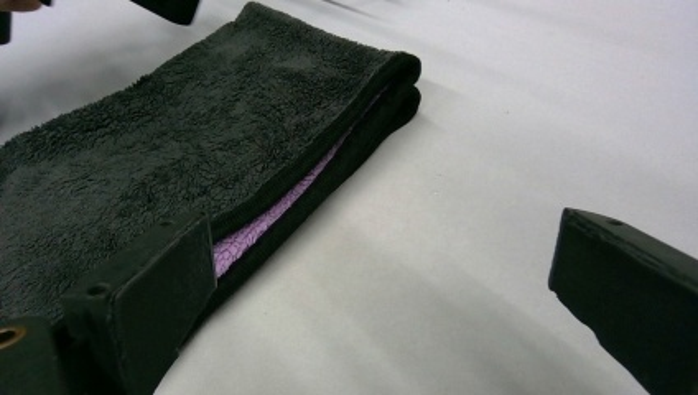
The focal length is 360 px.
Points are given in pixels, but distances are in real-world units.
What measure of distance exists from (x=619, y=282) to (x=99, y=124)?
232mm

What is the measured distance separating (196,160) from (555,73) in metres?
0.188

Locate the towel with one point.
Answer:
(190, 148)

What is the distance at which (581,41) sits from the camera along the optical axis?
0.649 ft

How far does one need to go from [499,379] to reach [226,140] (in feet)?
0.490

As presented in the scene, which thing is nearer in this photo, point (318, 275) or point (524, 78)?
point (318, 275)

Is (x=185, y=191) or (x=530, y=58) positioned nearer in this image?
(x=185, y=191)

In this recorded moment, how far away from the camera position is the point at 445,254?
14.1 cm

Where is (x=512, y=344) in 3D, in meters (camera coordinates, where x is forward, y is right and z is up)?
(0.118, 0.055, -0.049)

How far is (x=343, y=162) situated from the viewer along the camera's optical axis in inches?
6.36

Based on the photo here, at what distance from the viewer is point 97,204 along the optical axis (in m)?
0.161

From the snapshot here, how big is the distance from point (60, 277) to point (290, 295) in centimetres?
8.8

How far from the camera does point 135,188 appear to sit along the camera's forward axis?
162mm

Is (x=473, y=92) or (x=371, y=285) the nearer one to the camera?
(x=371, y=285)

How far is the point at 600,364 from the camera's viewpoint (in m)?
0.111

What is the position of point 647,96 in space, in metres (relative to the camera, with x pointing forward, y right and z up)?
(0.168, 0.142, 0.048)

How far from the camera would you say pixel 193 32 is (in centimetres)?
27.8

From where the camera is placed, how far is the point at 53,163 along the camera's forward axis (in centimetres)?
18.1
